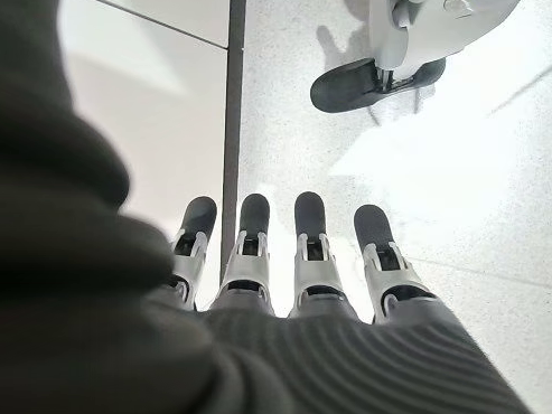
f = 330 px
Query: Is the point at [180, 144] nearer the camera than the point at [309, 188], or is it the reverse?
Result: the point at [180, 144]
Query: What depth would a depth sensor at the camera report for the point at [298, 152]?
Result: 54.7 centimetres
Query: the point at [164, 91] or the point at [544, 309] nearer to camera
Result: the point at [164, 91]
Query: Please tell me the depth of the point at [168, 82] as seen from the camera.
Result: 37.4 centimetres
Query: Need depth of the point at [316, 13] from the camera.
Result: 49.4 centimetres
